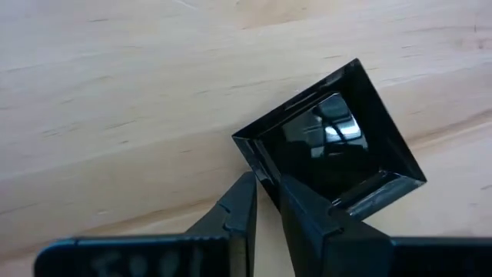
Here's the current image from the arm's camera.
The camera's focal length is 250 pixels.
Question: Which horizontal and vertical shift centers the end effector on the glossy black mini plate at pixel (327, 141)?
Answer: 24 mm to the right, 18 mm up.

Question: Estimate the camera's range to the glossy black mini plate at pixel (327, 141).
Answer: About 108 mm.

